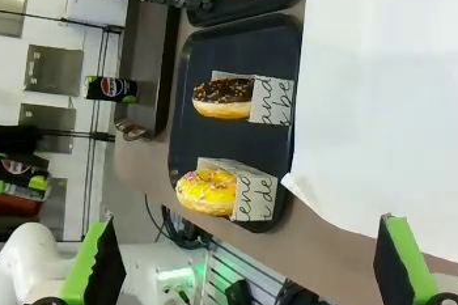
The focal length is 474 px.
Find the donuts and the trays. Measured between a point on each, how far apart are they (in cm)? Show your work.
Donuts: pixel (209, 191), depth ≈ 55.0 cm
Trays: pixel (223, 146), depth ≈ 66.5 cm
Difference in the image plane ≈ 4.4 cm
Depth difference = 66.5 - 55.0 = 11.5 cm
Straight-line distance = √(difference in the image plane² + depth difference²) = √(4.4² + 11.5²) = 12.3 cm
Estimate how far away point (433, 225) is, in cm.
33.9
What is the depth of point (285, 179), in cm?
44.8
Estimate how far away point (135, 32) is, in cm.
108.9
